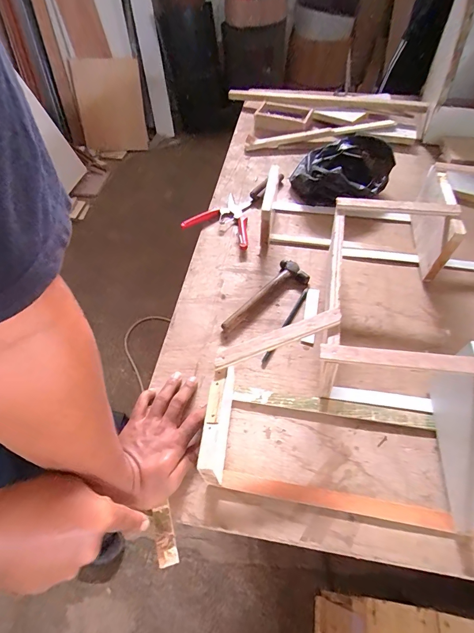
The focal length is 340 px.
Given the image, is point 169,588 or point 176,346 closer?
point 176,346

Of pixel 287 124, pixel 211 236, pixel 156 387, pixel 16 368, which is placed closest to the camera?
pixel 16 368

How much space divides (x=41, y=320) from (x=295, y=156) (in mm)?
745

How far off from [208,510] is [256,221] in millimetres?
516

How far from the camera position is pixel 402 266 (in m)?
0.621

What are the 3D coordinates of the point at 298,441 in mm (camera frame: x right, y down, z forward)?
(82, 167, 456)

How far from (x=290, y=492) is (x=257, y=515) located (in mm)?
48

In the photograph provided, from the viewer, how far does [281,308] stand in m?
0.578

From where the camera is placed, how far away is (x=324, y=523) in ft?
1.314

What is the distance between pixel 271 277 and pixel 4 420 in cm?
46.2

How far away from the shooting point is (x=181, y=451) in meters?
0.430

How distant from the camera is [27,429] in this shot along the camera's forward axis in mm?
252

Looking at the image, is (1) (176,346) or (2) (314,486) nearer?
(2) (314,486)

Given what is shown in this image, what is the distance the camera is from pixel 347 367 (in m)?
0.509

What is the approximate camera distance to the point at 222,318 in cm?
57.3

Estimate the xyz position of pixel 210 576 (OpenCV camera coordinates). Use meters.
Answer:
(-0.073, 0.712, 0.937)

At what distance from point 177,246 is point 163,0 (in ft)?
3.861

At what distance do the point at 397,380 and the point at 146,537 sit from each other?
907 mm

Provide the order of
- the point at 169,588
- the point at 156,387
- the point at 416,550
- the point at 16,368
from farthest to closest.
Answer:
the point at 169,588
the point at 156,387
the point at 416,550
the point at 16,368

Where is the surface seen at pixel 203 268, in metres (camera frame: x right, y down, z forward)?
(-0.063, -0.089, 0.634)

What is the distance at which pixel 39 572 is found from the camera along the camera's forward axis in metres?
0.269

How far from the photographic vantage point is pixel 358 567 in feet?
2.854

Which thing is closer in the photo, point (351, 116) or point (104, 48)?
point (351, 116)
